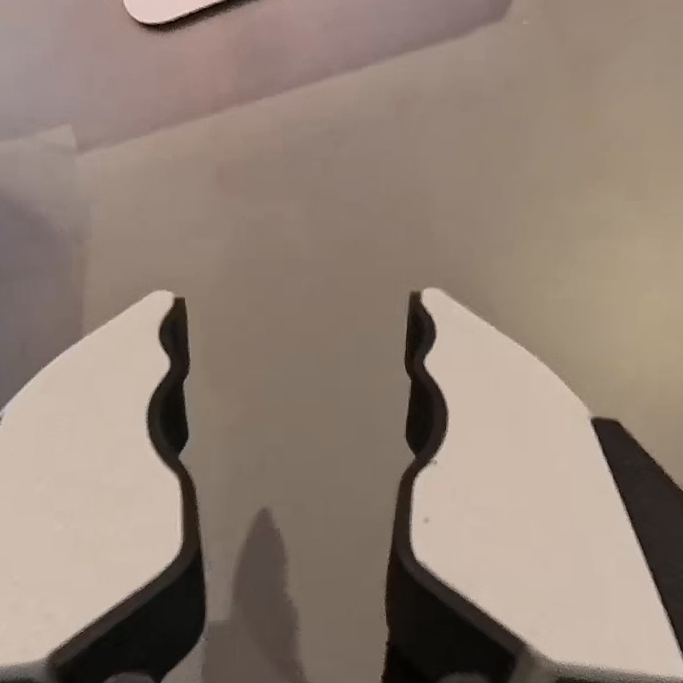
How much distance separates the camera from point (219,335)?
Answer: 271 millimetres
How far is point (677,220) from me, looking through this camera?
Answer: 227 millimetres
Determine the distance from point (261,20) to point (499,293).
Answer: 185 millimetres
Tell me if point (672,421) is farther away than point (261,20). Answer yes or no.
Answer: No
